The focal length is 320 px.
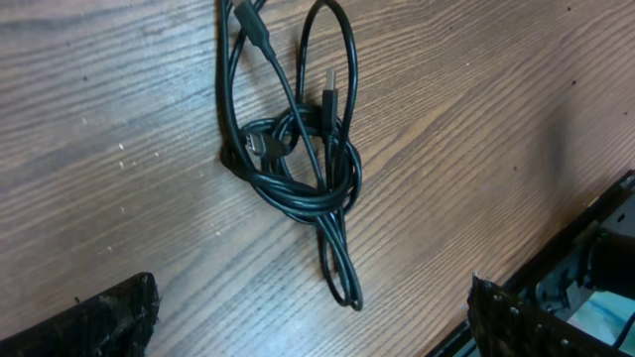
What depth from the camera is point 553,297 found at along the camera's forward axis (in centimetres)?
33.4

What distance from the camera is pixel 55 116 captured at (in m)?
0.179

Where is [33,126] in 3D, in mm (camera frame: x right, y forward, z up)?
(-157, 175, 29)

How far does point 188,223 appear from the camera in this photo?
0.212 metres

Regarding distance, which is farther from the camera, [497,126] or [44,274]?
[497,126]

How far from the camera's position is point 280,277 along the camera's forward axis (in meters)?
0.241

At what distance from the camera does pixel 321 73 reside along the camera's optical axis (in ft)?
0.786

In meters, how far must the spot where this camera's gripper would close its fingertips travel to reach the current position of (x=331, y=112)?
0.138

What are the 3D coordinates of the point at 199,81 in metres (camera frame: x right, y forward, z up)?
(-0.076, 0.207, 0.063)

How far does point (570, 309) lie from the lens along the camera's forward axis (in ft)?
1.149

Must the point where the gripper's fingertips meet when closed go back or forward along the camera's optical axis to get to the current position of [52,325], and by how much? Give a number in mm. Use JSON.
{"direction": "back", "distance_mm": 31}

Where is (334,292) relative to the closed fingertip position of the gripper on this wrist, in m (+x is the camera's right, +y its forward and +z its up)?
(0.014, 0.159, -0.056)

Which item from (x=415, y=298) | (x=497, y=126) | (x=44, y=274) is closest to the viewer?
(x=44, y=274)

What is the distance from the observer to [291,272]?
24.4cm

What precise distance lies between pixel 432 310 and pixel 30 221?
31.5 cm

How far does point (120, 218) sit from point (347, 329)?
0.631 feet

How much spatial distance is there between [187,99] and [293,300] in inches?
6.44

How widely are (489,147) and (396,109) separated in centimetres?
11.7

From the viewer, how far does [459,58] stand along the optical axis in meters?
0.290

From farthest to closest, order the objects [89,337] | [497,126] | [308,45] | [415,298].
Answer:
[497,126], [415,298], [308,45], [89,337]

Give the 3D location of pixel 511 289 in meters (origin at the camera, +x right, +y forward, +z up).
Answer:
(0.204, 0.338, -0.116)

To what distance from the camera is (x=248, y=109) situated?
8.69 inches

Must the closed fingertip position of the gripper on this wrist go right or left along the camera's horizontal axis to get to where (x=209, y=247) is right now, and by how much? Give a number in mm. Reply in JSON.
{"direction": "left", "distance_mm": 73}

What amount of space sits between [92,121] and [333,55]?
0.540ft

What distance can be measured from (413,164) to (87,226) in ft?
0.791

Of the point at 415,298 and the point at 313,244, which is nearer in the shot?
the point at 313,244
